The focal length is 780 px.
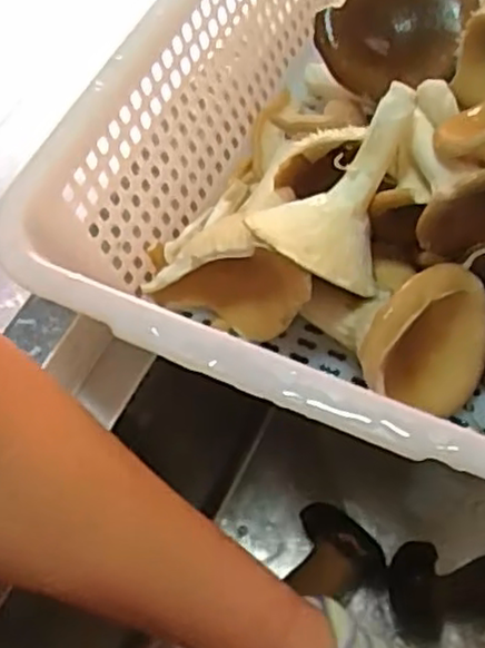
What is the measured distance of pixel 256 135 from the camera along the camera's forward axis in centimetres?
50.8

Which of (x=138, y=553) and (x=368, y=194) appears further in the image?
(x=368, y=194)

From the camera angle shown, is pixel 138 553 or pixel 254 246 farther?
pixel 254 246

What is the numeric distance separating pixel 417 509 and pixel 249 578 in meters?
0.348

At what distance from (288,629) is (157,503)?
3.02 inches

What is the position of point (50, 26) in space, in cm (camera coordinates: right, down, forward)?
(-46.6, -73.1, 194.5)

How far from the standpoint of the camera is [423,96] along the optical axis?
401mm

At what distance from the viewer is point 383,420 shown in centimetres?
29.3

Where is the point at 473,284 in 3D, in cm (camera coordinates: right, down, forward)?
(11.2, -1.9, 36.7)

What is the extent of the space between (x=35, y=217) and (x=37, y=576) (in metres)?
0.158

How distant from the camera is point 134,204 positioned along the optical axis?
43.1cm

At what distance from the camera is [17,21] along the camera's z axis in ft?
6.287

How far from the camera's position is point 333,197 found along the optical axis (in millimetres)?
390

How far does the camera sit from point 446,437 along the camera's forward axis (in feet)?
0.942

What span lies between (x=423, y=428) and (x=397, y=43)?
24.4cm

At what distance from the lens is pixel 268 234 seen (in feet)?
1.222

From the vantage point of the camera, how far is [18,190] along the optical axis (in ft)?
1.184

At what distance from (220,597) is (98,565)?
0.051m

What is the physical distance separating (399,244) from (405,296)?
0.305 feet

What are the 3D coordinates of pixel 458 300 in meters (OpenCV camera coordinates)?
(0.105, -0.012, 0.370)
